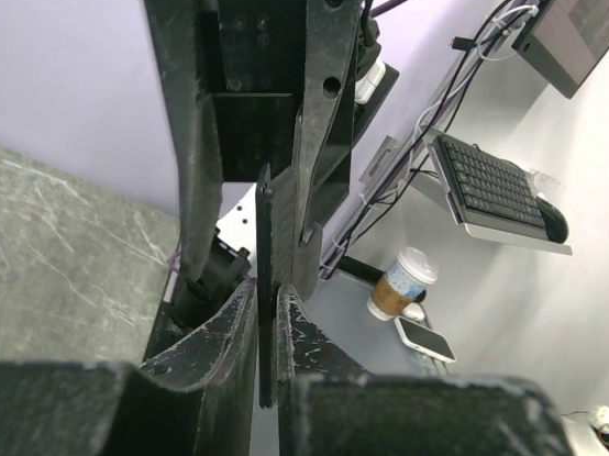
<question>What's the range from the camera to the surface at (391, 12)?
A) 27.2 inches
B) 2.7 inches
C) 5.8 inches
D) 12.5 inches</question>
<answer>A) 27.2 inches</answer>
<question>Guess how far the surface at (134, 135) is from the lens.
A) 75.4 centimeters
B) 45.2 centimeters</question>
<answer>A) 75.4 centimeters</answer>
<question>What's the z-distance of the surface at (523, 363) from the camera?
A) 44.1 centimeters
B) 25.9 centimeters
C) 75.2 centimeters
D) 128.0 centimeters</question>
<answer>D) 128.0 centimeters</answer>
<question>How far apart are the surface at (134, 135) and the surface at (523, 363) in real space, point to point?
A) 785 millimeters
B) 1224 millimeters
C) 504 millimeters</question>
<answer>B) 1224 millimeters</answer>
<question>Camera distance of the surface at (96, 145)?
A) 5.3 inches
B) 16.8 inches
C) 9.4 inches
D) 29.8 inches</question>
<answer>D) 29.8 inches</answer>
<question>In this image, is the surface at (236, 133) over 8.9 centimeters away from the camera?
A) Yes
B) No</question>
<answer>A) Yes</answer>
